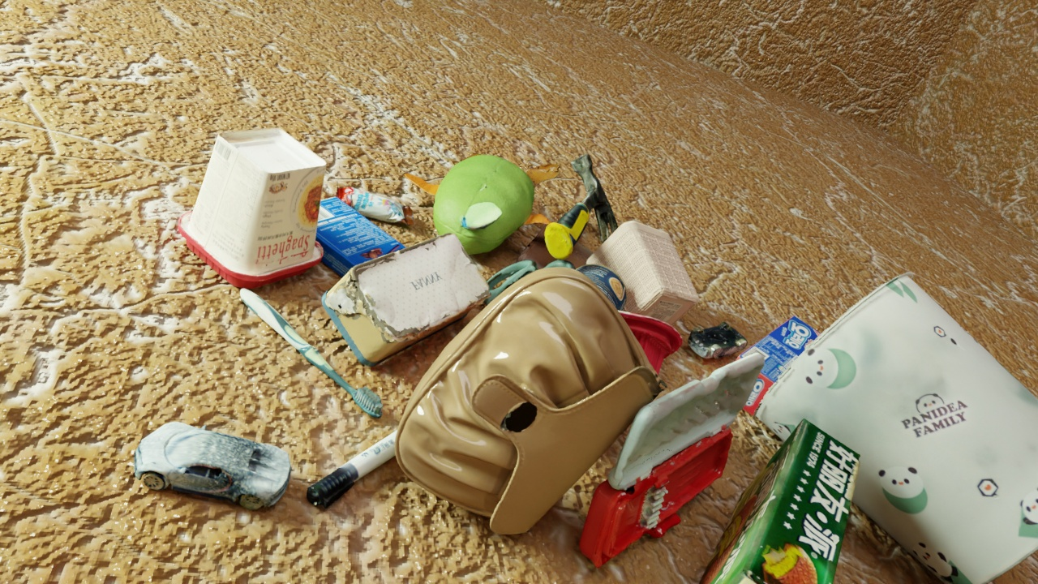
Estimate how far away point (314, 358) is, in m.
0.659
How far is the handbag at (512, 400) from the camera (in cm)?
56.8
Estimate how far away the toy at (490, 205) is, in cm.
97.7
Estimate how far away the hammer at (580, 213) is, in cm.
98.4
